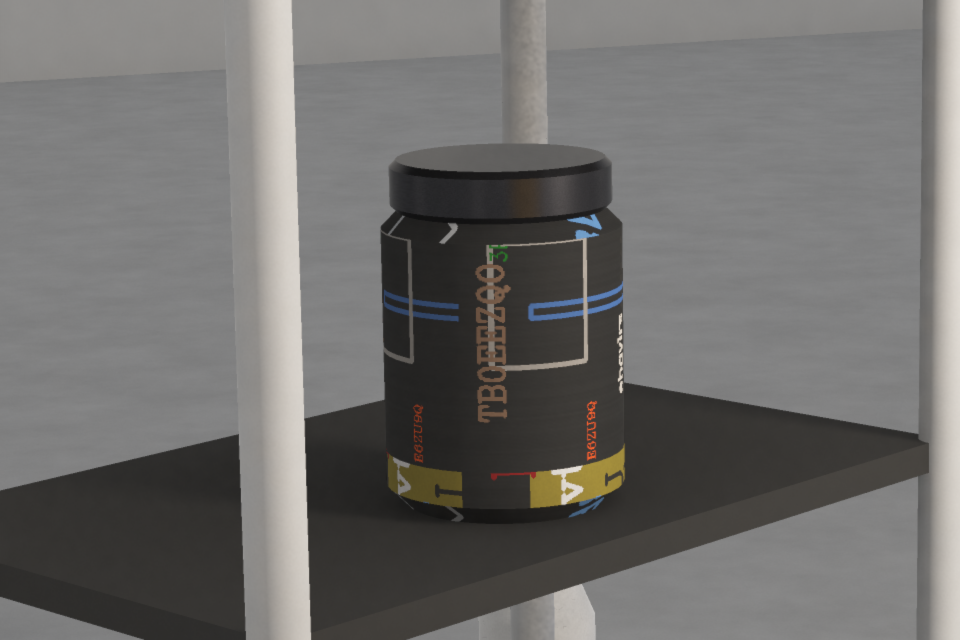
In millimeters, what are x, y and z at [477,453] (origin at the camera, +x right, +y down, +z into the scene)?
(-1, 38, 837)

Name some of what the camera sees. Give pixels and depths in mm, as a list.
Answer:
- jar [503,332]: 829 mm

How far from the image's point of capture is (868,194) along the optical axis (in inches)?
104.94

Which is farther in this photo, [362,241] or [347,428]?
[362,241]

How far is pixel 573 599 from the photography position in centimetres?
110.6

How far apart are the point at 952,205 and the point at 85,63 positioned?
2942 millimetres

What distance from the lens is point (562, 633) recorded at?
1.101 metres

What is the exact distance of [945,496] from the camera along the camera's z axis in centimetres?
93.5

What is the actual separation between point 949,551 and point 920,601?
0.067ft

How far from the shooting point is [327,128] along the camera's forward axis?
10.536ft

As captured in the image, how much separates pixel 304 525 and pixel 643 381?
1.175m

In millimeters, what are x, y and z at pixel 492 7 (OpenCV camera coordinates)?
(17, -422, 3965)

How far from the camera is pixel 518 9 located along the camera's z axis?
103.1 cm

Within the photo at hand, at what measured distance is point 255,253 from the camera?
2.328ft

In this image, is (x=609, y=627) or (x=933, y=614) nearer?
(x=933, y=614)

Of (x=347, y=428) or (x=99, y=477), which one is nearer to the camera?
(x=99, y=477)

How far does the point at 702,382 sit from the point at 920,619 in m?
0.941

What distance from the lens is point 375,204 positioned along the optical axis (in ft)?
8.732
